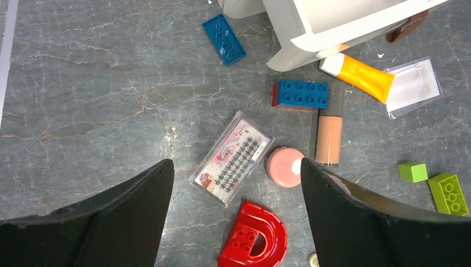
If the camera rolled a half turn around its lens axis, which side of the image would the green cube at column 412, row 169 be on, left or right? Left.
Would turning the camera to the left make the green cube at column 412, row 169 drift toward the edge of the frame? Yes.
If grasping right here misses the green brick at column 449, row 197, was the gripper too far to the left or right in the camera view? Left.
